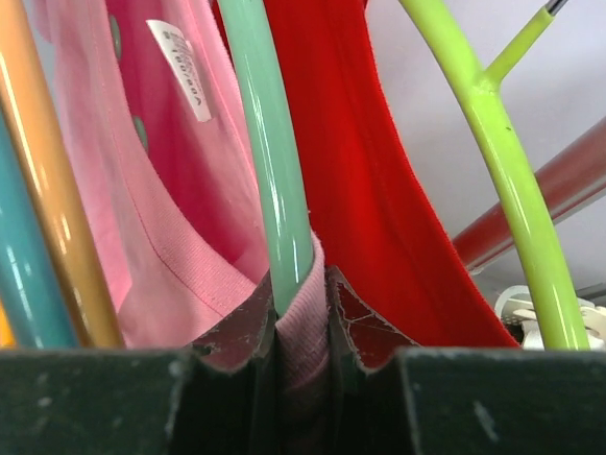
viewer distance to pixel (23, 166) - 4 inches
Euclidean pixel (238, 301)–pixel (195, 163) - 2 inches
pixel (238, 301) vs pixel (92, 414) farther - pixel (238, 301)
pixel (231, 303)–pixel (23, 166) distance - 3 inches
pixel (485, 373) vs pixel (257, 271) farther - pixel (257, 271)
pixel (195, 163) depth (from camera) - 6 inches
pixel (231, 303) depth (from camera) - 6 inches
